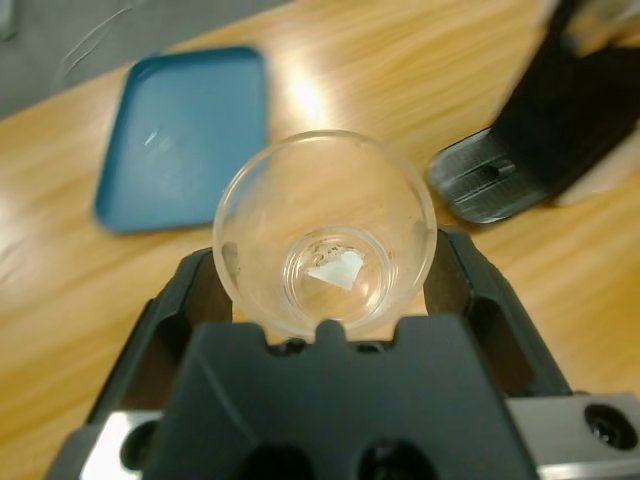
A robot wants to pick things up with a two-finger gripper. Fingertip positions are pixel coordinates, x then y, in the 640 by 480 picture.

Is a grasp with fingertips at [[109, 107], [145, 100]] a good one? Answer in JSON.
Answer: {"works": true}

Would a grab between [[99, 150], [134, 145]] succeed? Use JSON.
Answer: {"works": true}

